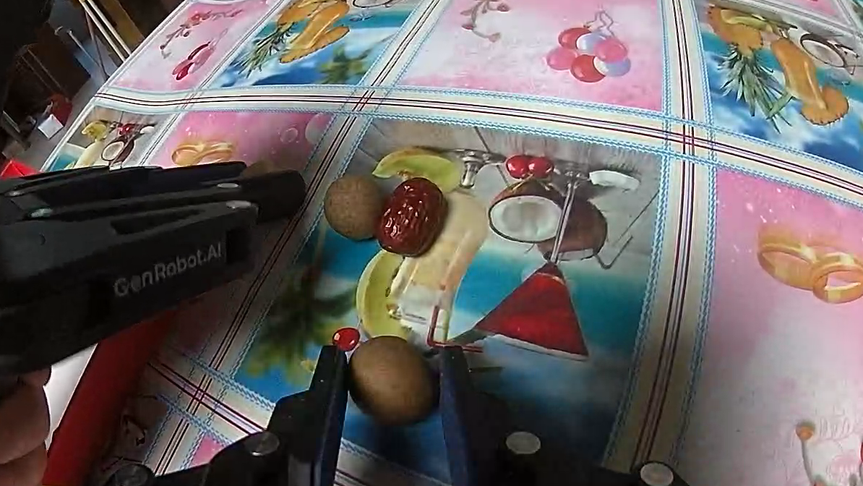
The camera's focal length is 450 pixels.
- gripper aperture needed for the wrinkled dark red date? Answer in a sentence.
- The width of the wrinkled dark red date is 1.9 centimetres.
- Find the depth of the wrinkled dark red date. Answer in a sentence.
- The depth of the wrinkled dark red date is 14.2 centimetres.
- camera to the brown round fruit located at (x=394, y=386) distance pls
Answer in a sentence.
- The distance between the lens and the brown round fruit located at (x=394, y=386) is 10.8 centimetres.
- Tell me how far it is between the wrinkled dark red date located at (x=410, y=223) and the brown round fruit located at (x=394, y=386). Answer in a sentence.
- The Euclidean distance from the wrinkled dark red date located at (x=410, y=223) to the brown round fruit located at (x=394, y=386) measures 5.5 centimetres.
